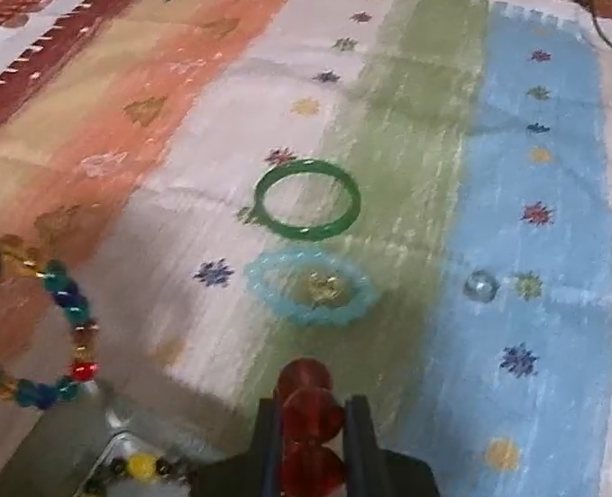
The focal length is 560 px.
camera to point (x=308, y=294) distance pls Answer: The distance from the camera to point (x=308, y=294) is 13.0 inches.
camera to point (x=451, y=278) distance pls Answer: The distance from the camera to point (x=451, y=278) is 13.1 inches.
camera to point (x=561, y=424) distance pls Answer: The distance from the camera to point (x=561, y=424) is 10.5 inches.
